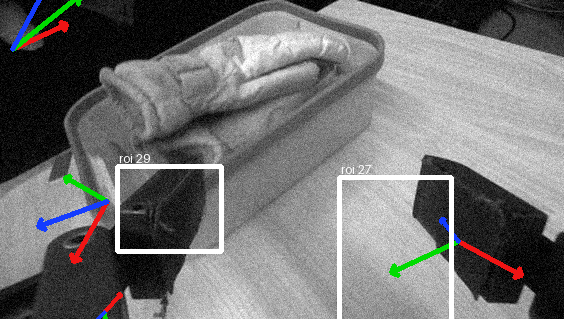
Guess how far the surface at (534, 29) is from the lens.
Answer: Approximately 1264 millimeters.
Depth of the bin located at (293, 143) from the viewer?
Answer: 232 millimeters.
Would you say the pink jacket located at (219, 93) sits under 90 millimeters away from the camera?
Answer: No
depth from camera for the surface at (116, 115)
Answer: About 313 millimeters.
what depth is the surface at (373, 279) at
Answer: That's 212 millimeters.
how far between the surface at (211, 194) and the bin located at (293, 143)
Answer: roughly 75 millimeters
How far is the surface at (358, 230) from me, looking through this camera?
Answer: About 237 millimeters.
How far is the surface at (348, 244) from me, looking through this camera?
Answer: It's roughly 232 millimeters from the lens.
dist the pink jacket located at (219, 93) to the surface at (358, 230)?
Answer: approx 154 millimeters
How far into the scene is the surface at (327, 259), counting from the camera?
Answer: I'd estimate 227 millimeters.
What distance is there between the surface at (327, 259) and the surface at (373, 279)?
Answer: Looks like 36 millimeters.
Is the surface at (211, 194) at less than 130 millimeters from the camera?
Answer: No
